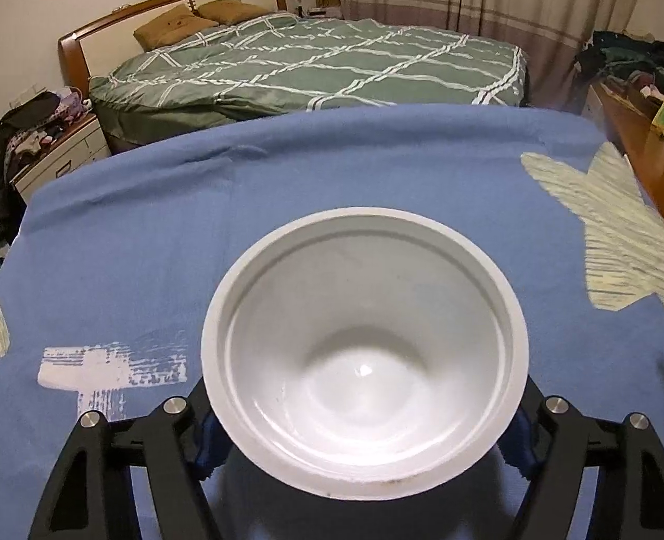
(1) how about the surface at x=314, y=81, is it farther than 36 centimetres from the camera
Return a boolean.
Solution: True
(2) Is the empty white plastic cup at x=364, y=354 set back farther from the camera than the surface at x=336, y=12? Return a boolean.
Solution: False
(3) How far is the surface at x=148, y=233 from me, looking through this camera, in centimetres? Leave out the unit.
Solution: 18.9
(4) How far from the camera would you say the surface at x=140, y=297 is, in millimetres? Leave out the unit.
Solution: 160
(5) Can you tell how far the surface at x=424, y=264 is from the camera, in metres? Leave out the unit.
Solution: 0.109
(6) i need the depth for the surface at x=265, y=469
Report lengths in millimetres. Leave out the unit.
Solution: 63
